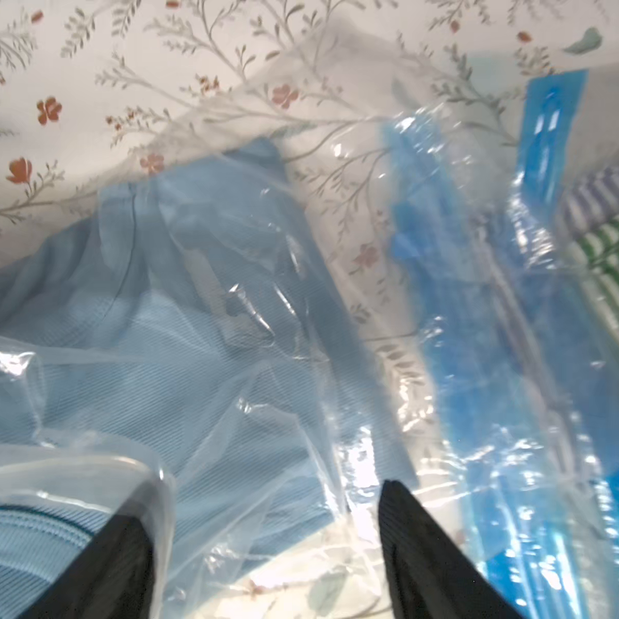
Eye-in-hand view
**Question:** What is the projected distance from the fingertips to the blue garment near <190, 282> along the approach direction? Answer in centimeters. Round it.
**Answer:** That'd be 12 cm.

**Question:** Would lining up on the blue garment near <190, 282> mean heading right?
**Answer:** No

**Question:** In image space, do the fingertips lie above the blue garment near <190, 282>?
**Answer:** No.

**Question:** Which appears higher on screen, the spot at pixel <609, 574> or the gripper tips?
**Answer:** In the photo, the gripper tips appear higher than the spot at pixel <609, 574>.

